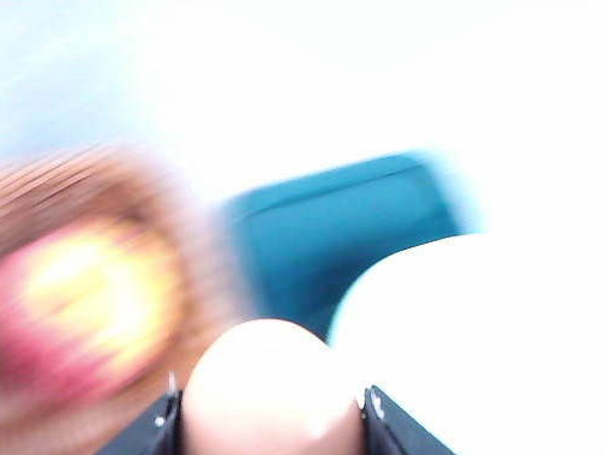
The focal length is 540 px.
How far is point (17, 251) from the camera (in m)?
0.23
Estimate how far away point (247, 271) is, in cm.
32.7
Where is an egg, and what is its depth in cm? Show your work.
Pixel: (273, 441)
Edges: (181, 441), (364, 441)
Size in pixels = 364 − 181 = 183 px
Real size ≈ 3.8 cm
Distance = focal length × real size ÷ size in pixels = 540 × 3.8 ÷ 183 = 11.2 cm
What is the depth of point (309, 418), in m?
0.11
